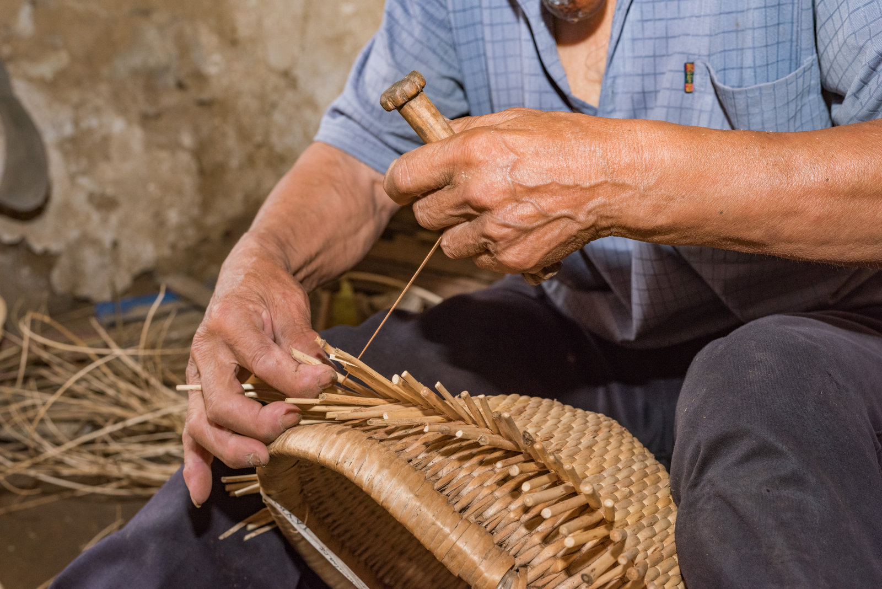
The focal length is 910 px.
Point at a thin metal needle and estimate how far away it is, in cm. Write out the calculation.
Pixel: (395, 303)
Opposite edges: (340, 385), (439, 237)
Apparent span = sqrt((439 - 340)^2 + (385 - 237)^2) = 178 px
Real span ≈ 11.8 cm
Depth = focal length * real span / apparent span = 910 * 11.8 / 178 = 60.3 cm
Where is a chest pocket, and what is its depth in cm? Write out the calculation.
Pixel: (776, 101)
Opposite edges: (720, 102), (823, 101)
Apparent span = sqrt((823 - 720)^2 + (102 - 101)^2) = 103 px
Real span ≈ 7.8 cm
Depth = focal length * real span / apparent span = 910 * 7.8 / 103 = 68.9 cm
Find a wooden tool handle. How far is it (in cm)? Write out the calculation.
Pixel: (435, 130)
Opposite edges: (396, 83), (548, 279)
Apparent span = sqrt((548 - 396)^2 + (279 - 83)^2) = 248 px
Real span ≈ 15.5 cm
Depth = focal length * real span / apparent span = 910 * 15.5 / 248 = 56.9 cm
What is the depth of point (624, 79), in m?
0.717
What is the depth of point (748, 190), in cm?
52.8
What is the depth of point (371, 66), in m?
0.849
